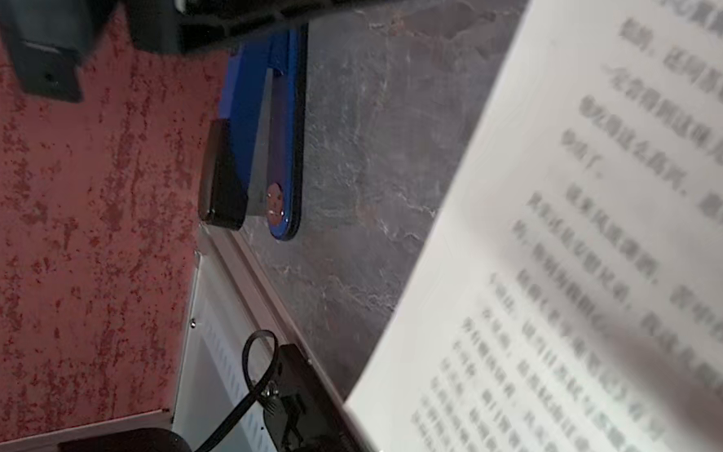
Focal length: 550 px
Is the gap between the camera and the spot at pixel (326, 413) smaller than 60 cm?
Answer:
Yes
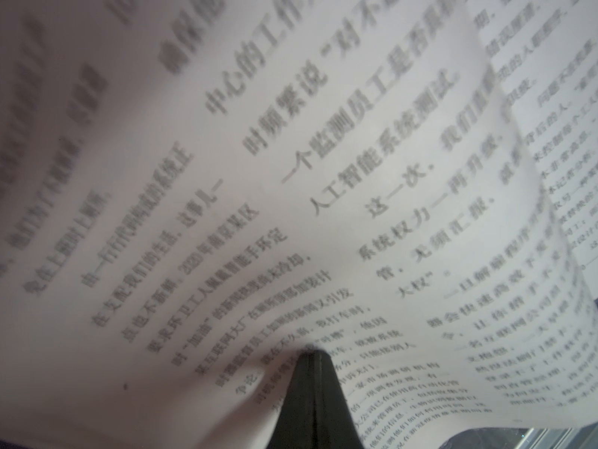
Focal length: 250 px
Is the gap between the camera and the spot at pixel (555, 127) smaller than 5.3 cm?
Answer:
No
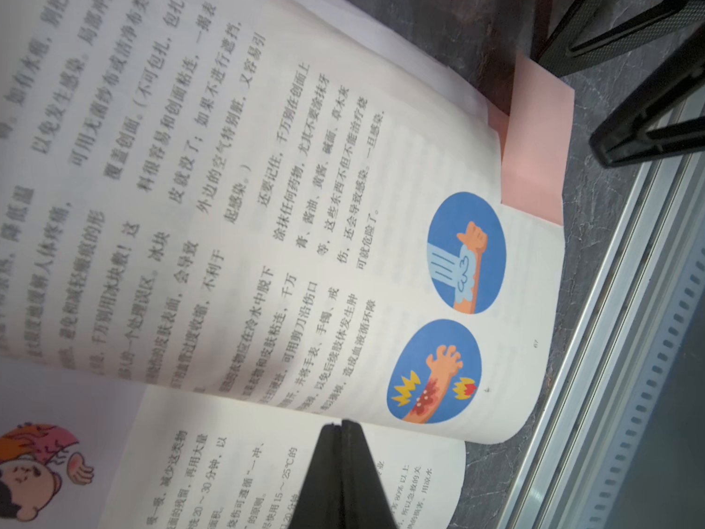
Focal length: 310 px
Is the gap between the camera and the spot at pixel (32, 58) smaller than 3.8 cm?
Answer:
No
